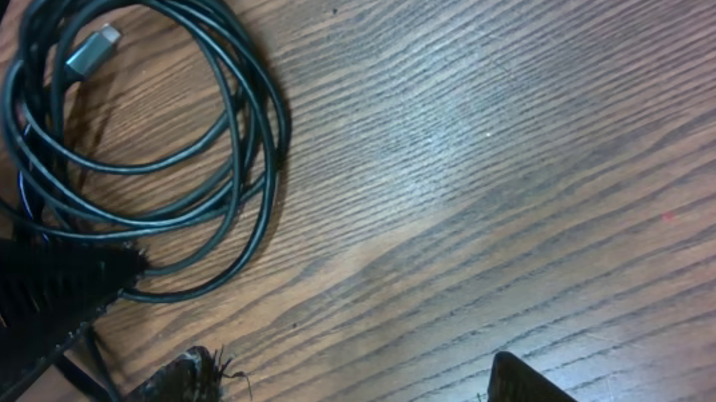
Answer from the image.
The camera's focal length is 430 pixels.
Query: Which is the closer of the two, point (x=78, y=119) or point (x=591, y=381)?
Result: point (x=591, y=381)
Query: What distance is point (x=508, y=116) from the camera at?
Result: 17.4 centimetres
Query: Which of point (x=657, y=274) or point (x=313, y=401) is the shorter distance from the camera?
Result: point (x=657, y=274)
Query: Point (x=55, y=111) vs point (x=539, y=297), which is nearer the lens?
Result: point (x=539, y=297)
Query: How far from point (x=55, y=111) is point (x=539, y=297)?
Result: 23.2 centimetres
